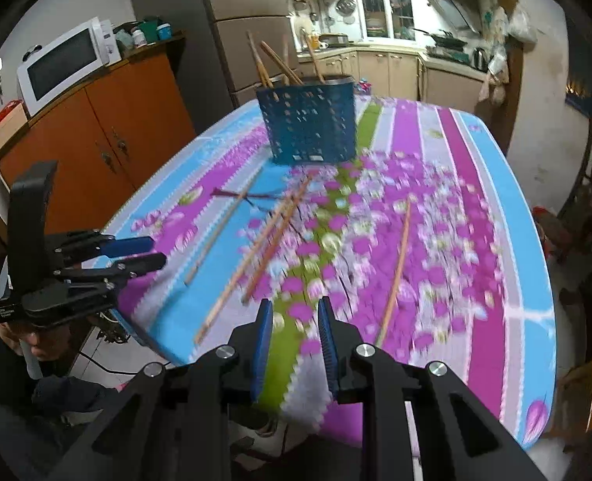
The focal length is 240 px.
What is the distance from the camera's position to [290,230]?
0.295 meters

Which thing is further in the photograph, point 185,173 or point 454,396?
point 185,173

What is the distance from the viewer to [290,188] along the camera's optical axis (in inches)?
13.88

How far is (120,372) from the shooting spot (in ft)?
2.855

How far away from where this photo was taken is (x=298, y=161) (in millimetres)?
389

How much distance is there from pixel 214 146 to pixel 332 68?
1830 mm

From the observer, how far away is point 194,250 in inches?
11.93

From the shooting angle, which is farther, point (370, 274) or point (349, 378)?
point (370, 274)

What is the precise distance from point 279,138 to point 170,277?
0.266m

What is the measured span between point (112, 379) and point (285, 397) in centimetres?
133.5

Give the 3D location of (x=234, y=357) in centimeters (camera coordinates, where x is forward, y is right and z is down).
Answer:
(7.6, -2.2, 4.1)

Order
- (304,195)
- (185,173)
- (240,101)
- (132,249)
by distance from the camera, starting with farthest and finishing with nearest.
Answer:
(240,101) → (185,173) → (304,195) → (132,249)

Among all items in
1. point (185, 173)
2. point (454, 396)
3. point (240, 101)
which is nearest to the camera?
point (454, 396)

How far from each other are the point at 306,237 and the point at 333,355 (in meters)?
0.206

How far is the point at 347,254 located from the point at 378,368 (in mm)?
192

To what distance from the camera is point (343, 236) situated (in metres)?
0.275

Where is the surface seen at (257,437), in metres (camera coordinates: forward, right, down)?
(0.644, -0.141, 0.714)

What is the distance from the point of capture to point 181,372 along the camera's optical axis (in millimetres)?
71

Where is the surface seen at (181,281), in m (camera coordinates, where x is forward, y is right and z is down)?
(0.271, -0.142, 0.050)

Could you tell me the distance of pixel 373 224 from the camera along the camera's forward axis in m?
0.280

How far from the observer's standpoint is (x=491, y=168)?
0.323 meters

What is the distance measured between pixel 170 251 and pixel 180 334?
13.4cm

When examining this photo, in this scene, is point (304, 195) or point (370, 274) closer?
point (370, 274)
